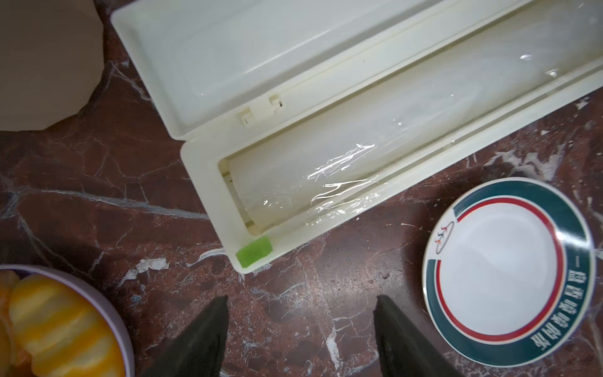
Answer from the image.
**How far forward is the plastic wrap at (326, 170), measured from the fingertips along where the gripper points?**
71 millimetres

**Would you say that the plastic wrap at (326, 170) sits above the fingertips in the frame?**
yes

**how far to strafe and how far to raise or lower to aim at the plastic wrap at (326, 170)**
18 millimetres to the right and 33 millimetres up

